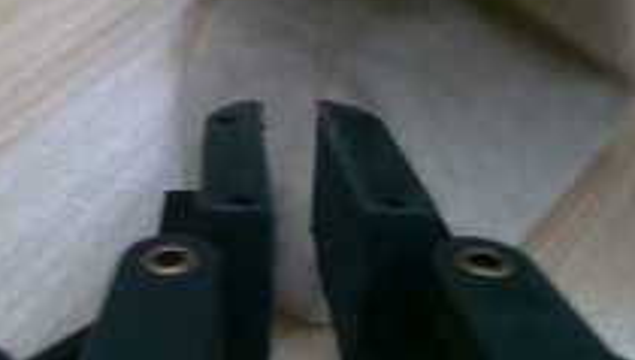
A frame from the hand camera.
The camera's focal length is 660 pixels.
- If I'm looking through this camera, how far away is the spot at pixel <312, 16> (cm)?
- 13.8 cm.
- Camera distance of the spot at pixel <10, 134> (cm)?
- About 12.1 cm.
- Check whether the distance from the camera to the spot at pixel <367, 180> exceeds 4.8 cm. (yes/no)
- Yes.
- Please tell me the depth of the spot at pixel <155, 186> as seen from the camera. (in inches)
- It's 4.9 in away.
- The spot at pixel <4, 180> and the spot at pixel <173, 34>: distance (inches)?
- They're about 1.9 in apart.
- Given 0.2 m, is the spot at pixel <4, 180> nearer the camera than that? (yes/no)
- Yes.
